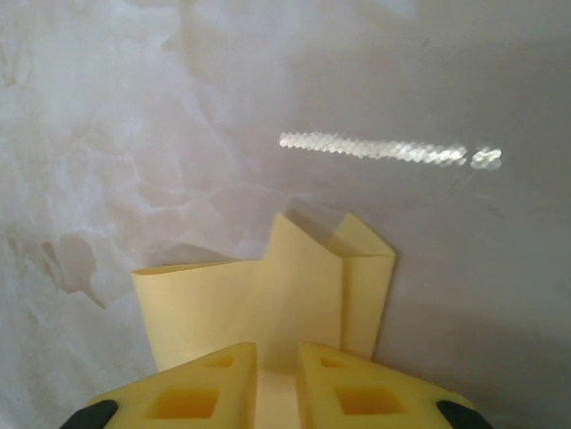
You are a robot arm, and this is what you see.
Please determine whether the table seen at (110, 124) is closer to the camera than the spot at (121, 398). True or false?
false
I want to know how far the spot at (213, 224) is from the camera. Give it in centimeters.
Around 10.0 cm.
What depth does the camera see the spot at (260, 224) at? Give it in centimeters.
About 9.1 cm.
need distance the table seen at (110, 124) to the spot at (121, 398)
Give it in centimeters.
Around 8.2 cm.
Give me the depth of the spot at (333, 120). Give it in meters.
About 0.076 m from the camera.
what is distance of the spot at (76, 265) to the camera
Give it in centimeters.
Close to 14.4 cm.
